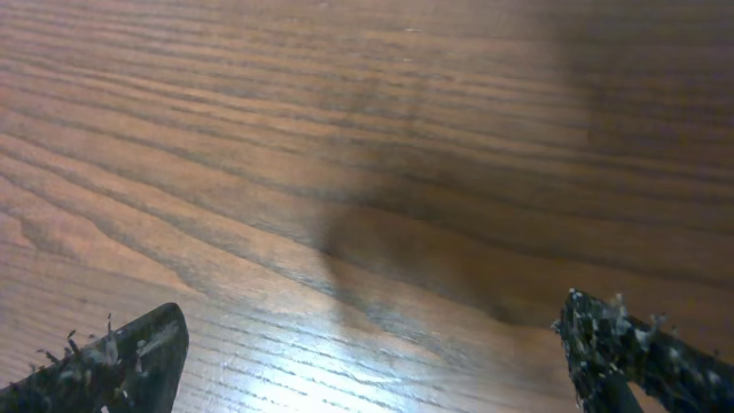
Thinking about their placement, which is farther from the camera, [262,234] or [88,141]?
[88,141]

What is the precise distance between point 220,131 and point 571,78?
151mm

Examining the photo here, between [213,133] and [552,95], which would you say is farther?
[213,133]

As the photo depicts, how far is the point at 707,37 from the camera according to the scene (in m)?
0.139

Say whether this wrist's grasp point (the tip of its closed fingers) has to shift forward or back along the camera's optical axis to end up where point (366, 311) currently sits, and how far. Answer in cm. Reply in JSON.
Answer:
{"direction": "forward", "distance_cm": 5.3}

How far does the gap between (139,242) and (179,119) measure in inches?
2.38

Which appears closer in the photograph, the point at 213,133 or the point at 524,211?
the point at 524,211

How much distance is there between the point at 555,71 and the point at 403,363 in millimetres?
130

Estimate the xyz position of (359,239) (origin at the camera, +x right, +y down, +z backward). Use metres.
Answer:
(-0.002, 0.014, -0.153)

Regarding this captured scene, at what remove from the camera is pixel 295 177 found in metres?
0.162

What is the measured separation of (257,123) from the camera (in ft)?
0.553

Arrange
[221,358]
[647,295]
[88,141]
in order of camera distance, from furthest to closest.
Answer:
[88,141], [221,358], [647,295]

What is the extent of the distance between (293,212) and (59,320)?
125mm

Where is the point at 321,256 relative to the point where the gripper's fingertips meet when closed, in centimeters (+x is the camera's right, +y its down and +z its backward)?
(-1.7, -1.3, -6.0)

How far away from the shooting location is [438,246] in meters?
0.147

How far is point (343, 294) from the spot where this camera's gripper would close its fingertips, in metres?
0.057

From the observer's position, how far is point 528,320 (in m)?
0.137

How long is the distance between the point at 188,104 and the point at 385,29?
0.099 metres

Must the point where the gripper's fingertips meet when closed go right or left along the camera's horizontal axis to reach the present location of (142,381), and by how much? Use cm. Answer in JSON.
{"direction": "left", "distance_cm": 4.8}

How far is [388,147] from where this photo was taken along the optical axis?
6.14 inches

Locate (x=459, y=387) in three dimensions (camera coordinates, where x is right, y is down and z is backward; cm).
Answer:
(3.6, 6.8, -13.8)

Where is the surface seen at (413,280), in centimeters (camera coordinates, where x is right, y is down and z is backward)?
(2.0, 3.0, -14.6)

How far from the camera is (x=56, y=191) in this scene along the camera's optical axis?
0.184m

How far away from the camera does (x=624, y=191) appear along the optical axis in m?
0.137

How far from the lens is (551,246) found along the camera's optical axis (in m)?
0.139

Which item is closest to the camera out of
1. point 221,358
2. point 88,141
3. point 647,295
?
point 647,295
